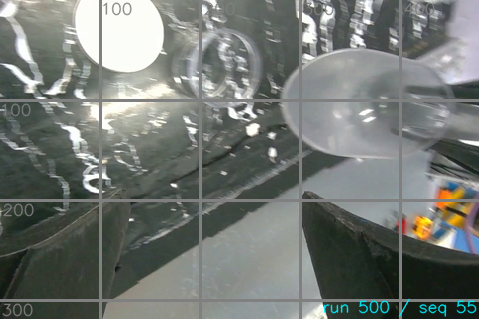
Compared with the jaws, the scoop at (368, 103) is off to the right.
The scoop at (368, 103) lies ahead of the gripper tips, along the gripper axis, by 37 millimeters.
